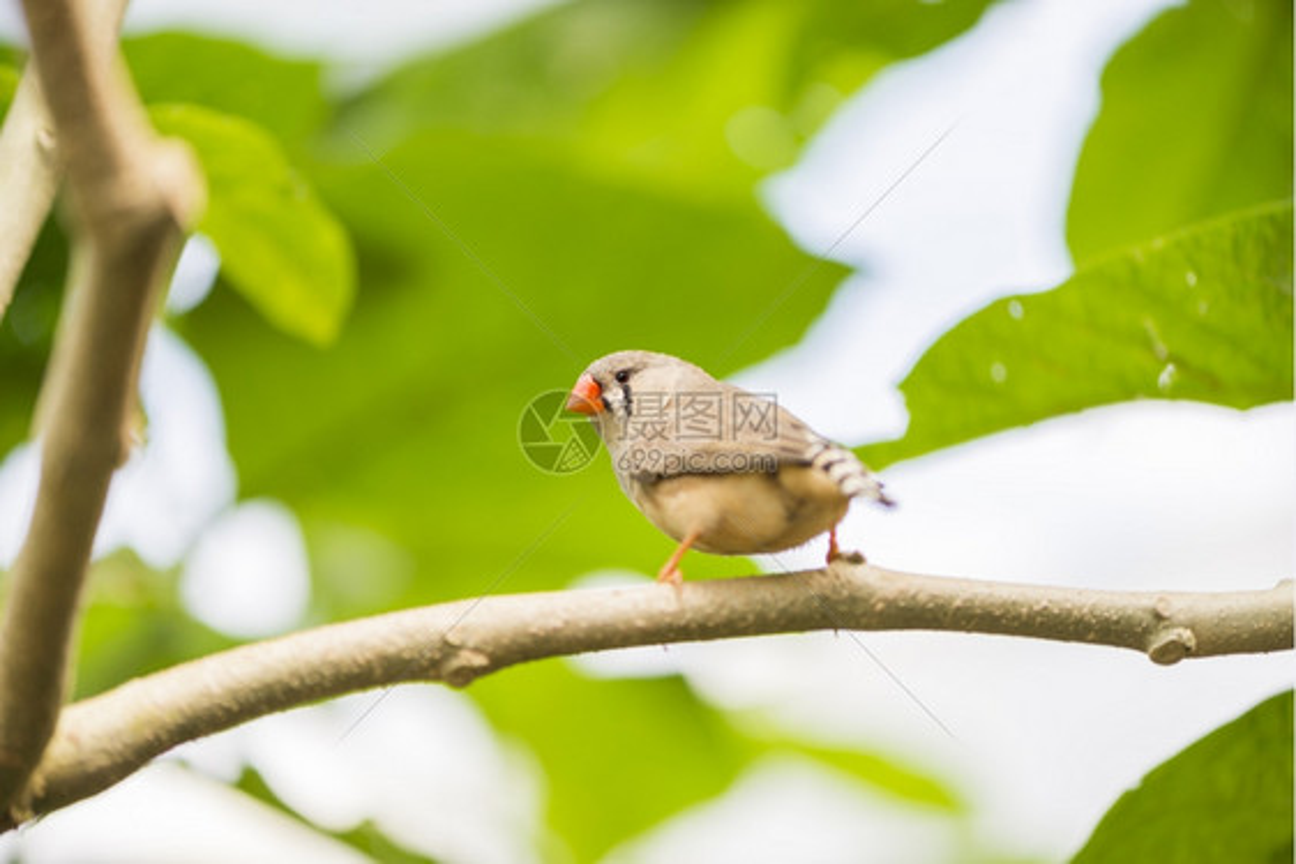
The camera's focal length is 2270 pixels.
Give the true size of the bird along its longest axis.
3.6 inches
